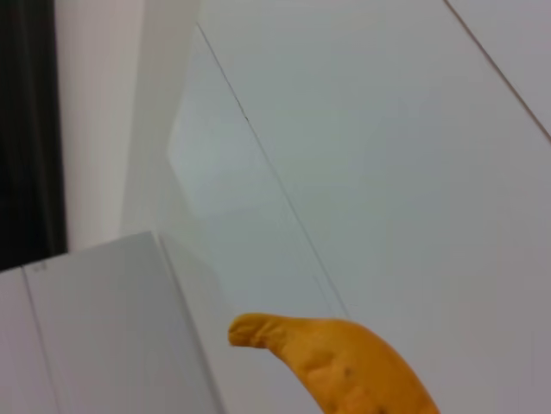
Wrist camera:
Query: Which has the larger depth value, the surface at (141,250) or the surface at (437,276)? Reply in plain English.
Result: The surface at (141,250) sits farther back.
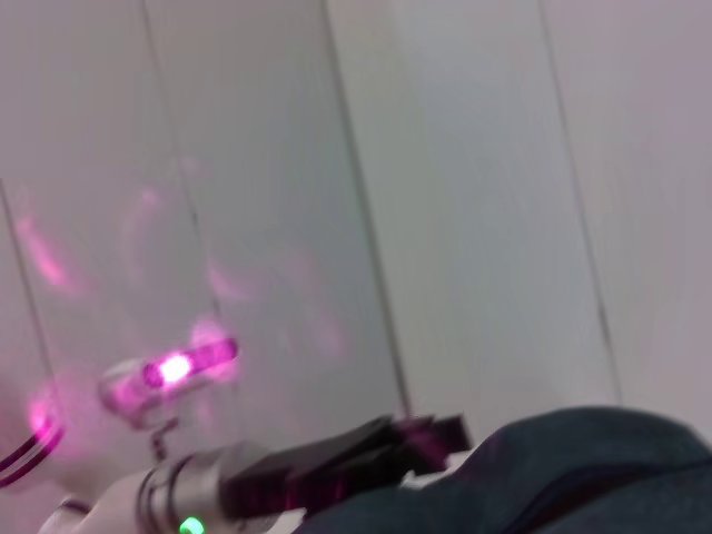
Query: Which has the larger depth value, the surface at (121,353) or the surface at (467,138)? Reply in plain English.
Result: The surface at (121,353) sits farther back.
